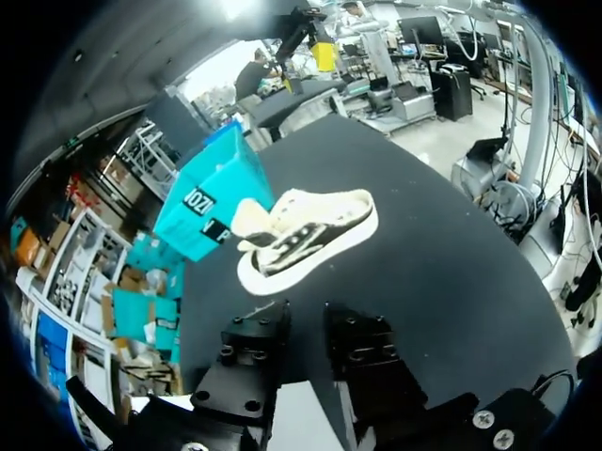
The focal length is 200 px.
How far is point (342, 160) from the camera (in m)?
0.477
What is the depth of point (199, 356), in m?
0.308
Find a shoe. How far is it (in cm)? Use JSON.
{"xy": [308, 227], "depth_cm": 25.9}
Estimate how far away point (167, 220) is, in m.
0.385
